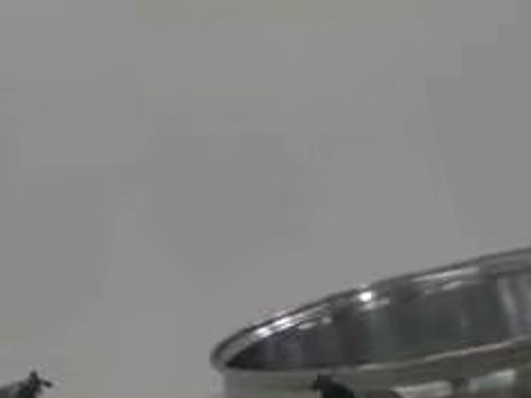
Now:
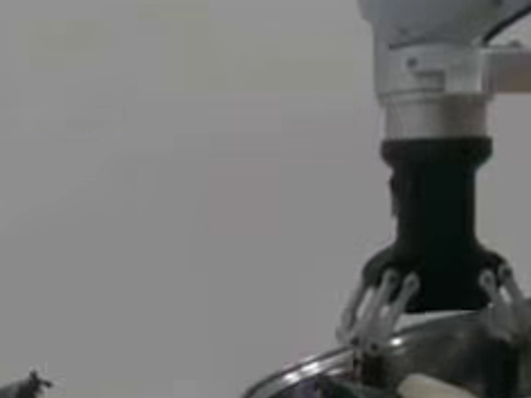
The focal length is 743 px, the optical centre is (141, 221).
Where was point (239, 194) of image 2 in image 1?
[215, 153]
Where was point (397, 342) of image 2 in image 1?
[367, 297]
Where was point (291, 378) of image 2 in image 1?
[263, 332]
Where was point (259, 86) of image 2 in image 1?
[234, 44]
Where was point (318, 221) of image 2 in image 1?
[293, 179]
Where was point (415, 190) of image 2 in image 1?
moved
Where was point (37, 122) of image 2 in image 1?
[11, 82]
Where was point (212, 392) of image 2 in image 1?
[189, 349]
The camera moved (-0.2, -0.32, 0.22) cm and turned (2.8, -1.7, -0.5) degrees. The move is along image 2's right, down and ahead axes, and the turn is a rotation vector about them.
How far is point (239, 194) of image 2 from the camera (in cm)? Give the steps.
In image 1: (215, 153)
Lens distortion: small
Without the rotation = (215, 153) rotated by (-2.8, 1.7, 0.5) degrees = (237, 190)
Parallax in y = 190 - 194 = -4 px, too small to triangulate
Depth by eye ~ 71.0 cm
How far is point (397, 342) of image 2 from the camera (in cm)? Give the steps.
In image 1: (367, 297)
Lens distortion: small
Without the rotation = (367, 297) rotated by (-2.8, 1.7, 0.5) degrees = (392, 337)
Parallax in x = 392 - 397 = -5 px, too small to triangulate
Depth by eye ~ 53.1 cm
